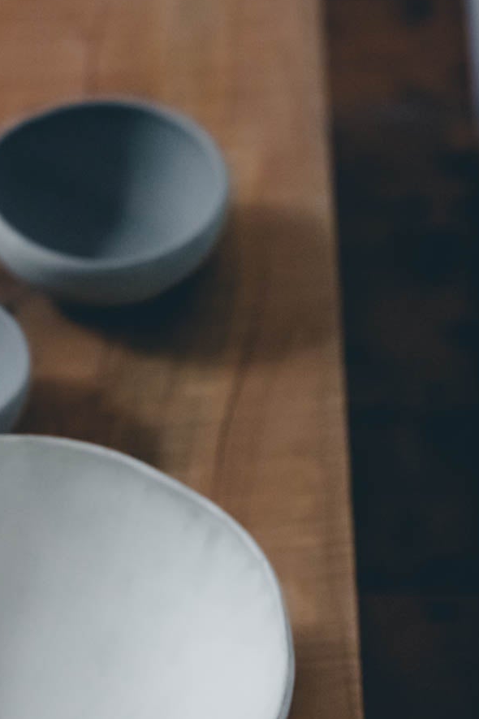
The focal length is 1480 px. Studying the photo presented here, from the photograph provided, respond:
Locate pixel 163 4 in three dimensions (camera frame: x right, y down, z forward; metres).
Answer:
(-0.07, -0.31, 1.35)

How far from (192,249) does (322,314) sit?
11cm

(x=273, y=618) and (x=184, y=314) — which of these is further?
(x=184, y=314)

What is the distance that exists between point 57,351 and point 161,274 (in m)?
0.09

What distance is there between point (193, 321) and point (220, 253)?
3.1 inches

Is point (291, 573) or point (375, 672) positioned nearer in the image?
point (291, 573)

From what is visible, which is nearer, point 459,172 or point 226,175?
point 226,175

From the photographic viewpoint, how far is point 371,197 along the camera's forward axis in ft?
6.05

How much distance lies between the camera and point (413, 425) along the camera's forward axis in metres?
1.59

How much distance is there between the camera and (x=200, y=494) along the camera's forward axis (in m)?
0.96

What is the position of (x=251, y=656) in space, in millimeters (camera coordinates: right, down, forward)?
(7, 167, 827)

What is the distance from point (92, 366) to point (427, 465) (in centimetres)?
59

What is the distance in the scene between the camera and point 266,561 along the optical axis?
84cm

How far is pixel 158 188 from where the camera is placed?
1178 mm

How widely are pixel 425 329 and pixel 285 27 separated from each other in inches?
18.4

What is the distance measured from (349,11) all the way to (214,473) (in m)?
1.33

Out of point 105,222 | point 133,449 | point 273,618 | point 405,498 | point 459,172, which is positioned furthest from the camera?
point 459,172

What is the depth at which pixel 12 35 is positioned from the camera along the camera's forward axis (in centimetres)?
131

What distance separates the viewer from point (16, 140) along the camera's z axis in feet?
3.80

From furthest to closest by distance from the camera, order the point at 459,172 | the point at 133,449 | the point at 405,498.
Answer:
the point at 459,172 > the point at 405,498 > the point at 133,449

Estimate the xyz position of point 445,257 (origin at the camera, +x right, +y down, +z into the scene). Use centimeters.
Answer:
(24, -12, 176)

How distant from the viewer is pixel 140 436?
1004mm

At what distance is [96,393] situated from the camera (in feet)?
3.40
